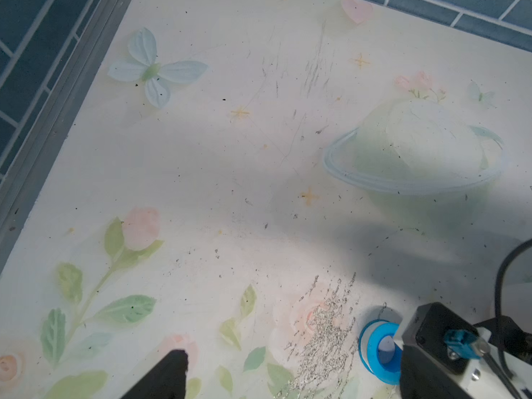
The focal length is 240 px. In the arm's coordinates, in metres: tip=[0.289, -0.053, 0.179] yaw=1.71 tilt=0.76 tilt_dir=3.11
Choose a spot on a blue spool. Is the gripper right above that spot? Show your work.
Blue spool: at (380, 351)
Where the gripper would land: (267, 311)
Gap right in the image: about 0.124 m
Gap up in the image: about -0.041 m
Image right, in the arm's axes = (cos(yaw), sin(yaw)) = (cos(1.71), sin(1.71)) = (-0.139, 0.990)
Image up, in the arm's axes = (-sin(yaw), cos(yaw)) = (-0.990, -0.139)
Move = gap right * image right + gap up * image up = 0.124 * (-0.139, 0.990) + (-0.041) * (-0.990, -0.139) = (0.023, 0.128) m
New position = tip + move = (0.289, -0.053) + (0.023, 0.128) = (0.312, 0.075) m
Length of the move = sqrt(0.023^2 + 0.128^2) = 0.130 m
Lined up (within 0.02 m)? 0.130 >= 0.02, so no
